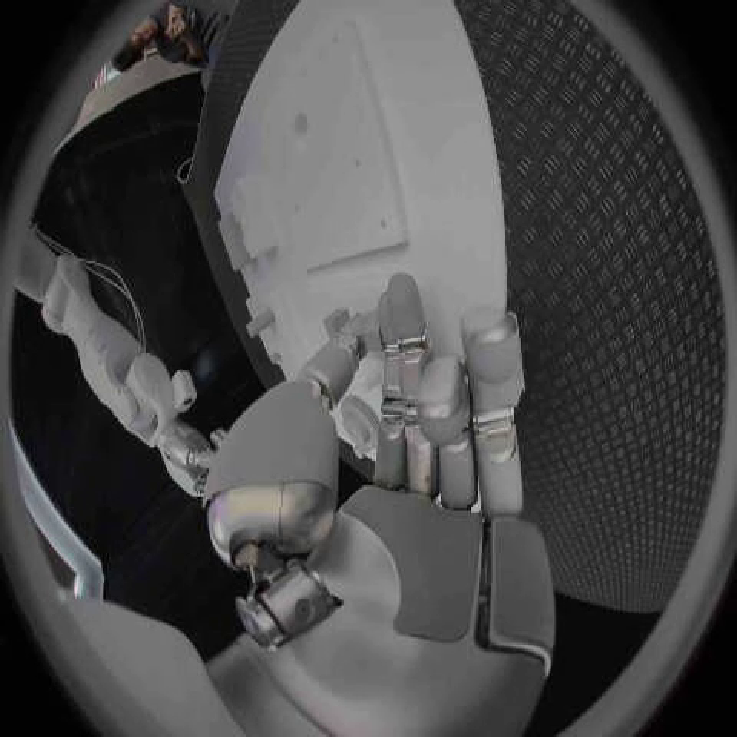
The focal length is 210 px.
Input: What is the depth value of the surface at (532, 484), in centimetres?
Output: 12.6 centimetres
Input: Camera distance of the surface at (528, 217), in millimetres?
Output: 66 millimetres
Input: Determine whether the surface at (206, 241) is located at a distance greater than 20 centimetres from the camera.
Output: Yes
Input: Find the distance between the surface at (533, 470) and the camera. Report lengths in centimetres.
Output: 12.1 centimetres
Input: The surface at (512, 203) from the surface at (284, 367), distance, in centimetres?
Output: 34.8 centimetres
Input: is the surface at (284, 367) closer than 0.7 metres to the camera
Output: Yes
